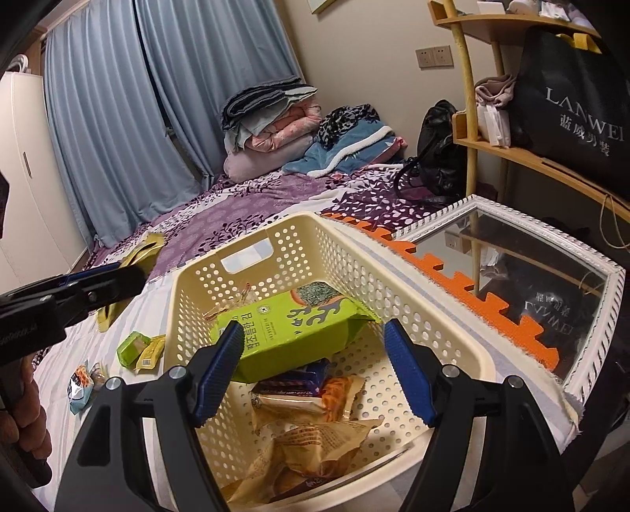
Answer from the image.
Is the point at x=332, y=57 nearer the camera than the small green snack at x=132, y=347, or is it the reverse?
The small green snack at x=132, y=347.
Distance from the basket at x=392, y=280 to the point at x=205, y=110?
~166.7 centimetres.
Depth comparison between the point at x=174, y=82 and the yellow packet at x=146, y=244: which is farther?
The point at x=174, y=82.
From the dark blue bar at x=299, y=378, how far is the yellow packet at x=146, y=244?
~15.6 centimetres.
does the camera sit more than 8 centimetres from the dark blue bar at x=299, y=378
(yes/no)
Yes.
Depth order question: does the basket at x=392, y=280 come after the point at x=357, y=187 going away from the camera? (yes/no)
No.
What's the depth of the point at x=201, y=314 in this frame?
~27.6 centimetres.
